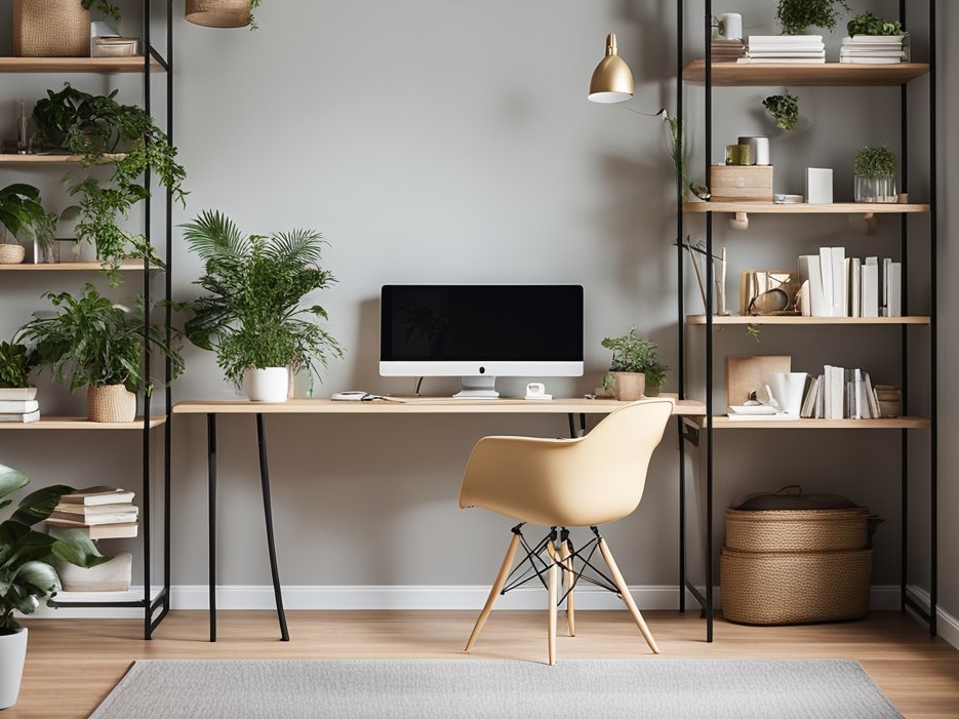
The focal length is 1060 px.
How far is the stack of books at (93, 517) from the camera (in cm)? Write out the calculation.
Opposite edges: (46, 520), (139, 520)
Physical span ≈ 32.9 cm
Span in pixels = 139 - 46 = 93 px
Depth = focal length * physical span / span in pixels = 1060 * 32.9 / 93 = 375.0 cm
